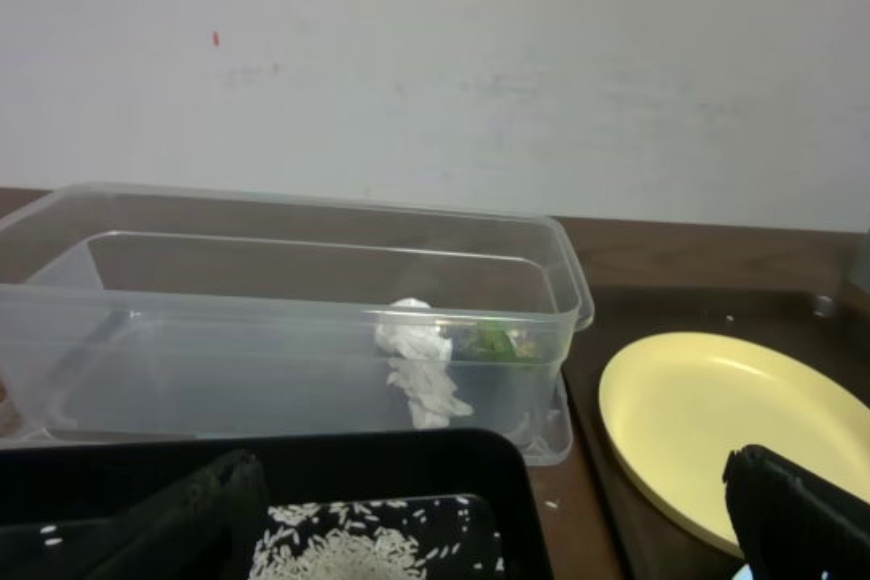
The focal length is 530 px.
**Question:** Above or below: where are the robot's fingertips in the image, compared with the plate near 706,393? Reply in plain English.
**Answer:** In the image, the robot's fingertips are below the plate near 706,393.

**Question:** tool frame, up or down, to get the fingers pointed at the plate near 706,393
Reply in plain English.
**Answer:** Move the gripper down.

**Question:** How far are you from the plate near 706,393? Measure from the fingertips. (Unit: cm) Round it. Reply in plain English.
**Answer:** About 31 cm.

